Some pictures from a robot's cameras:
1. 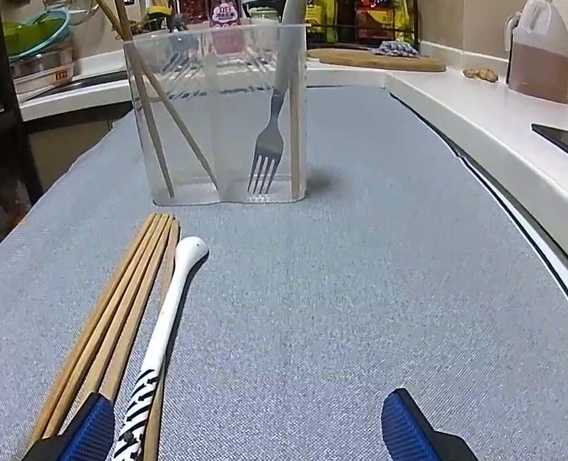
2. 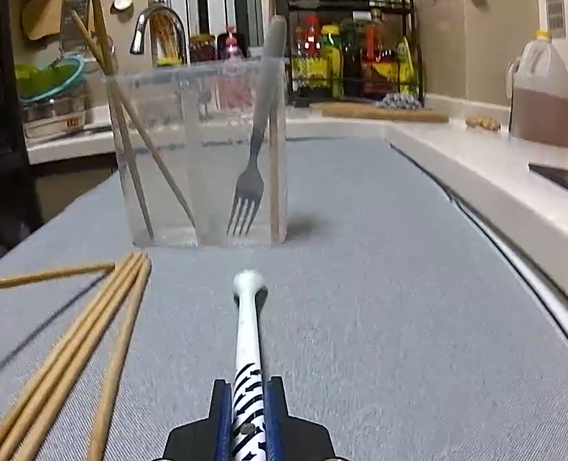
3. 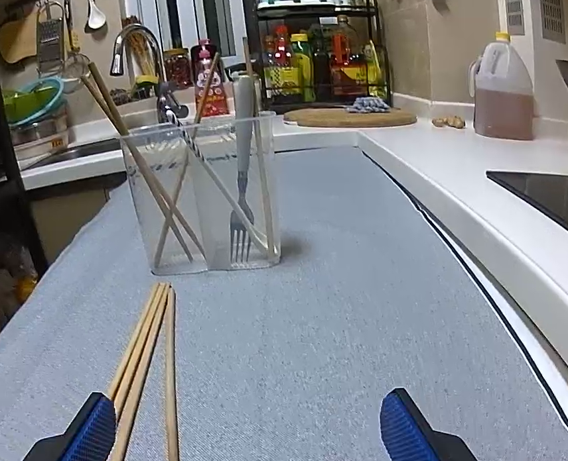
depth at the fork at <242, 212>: 399 millimetres
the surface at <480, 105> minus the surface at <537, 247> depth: 513 millimetres
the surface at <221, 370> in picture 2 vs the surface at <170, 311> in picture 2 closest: the surface at <221, 370> in picture 2
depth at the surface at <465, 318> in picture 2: 230 millimetres
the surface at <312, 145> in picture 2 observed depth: 749 millimetres
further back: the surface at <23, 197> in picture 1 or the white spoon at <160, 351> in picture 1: the surface at <23, 197> in picture 1
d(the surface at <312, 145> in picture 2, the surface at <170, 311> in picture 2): 558 millimetres
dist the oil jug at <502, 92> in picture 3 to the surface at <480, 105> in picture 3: 64 millimetres
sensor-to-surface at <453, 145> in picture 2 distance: 552 millimetres
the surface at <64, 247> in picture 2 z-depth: 356 millimetres
